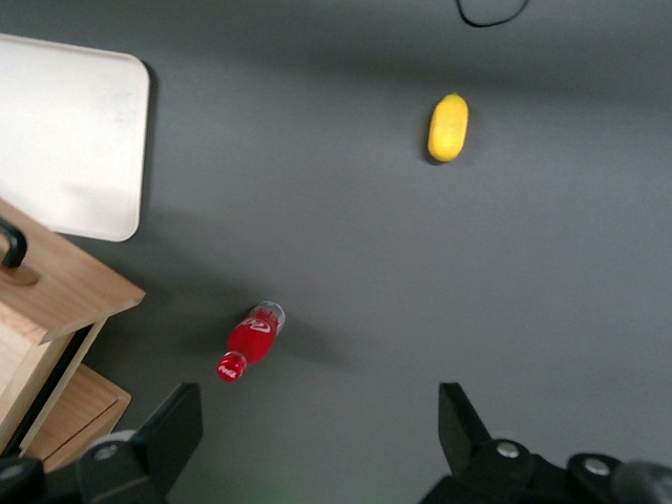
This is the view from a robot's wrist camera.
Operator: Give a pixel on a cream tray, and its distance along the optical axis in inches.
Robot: (x=68, y=138), 23.5 in
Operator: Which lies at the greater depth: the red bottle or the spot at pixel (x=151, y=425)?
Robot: Looks like the red bottle.
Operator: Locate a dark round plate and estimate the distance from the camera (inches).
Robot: I don't see the dark round plate anywhere in the frame.
